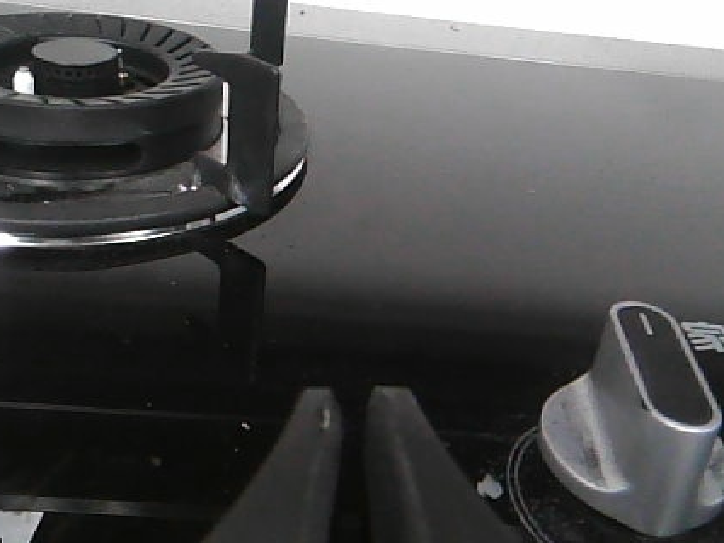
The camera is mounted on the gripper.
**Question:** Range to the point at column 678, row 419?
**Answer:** Approximately 6.6 inches

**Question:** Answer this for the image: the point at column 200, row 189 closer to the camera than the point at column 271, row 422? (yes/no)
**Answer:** No

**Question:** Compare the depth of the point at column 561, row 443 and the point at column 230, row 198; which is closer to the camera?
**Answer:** The point at column 561, row 443

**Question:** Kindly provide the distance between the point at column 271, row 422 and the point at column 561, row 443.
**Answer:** Approximately 2.7 inches

